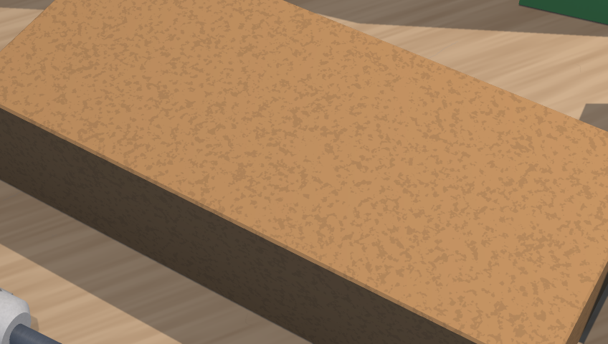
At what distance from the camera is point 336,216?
0.316 metres

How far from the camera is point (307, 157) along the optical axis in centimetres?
33.0

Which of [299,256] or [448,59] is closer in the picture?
[299,256]

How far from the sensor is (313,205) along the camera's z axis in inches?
12.55

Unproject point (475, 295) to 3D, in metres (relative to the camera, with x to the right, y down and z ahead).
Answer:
(0.048, 0.034, 0.299)

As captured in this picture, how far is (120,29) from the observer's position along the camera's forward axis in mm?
366

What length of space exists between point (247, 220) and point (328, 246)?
2.5 cm

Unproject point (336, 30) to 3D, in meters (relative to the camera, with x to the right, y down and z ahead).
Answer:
(0.011, -0.048, 0.363)

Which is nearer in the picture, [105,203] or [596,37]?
[105,203]

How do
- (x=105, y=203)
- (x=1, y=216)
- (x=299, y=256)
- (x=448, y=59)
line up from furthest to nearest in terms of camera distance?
(x=448, y=59) → (x=1, y=216) → (x=105, y=203) → (x=299, y=256)

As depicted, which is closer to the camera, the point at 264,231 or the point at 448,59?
the point at 264,231

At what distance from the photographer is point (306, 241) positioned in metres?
0.311

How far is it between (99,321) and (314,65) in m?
0.110

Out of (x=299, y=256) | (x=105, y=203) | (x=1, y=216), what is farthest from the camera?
(x=1, y=216)

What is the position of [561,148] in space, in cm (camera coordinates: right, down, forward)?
(7.9, -0.7, 33.0)

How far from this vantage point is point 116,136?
33.7 cm

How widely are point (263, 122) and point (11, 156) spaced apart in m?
0.093

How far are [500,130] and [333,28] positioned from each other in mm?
69

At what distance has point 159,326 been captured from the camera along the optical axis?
1.153ft

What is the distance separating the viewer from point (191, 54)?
358 mm

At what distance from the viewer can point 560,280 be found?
30.1 cm

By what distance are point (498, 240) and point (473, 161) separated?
2.9cm

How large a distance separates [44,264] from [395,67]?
0.136 metres
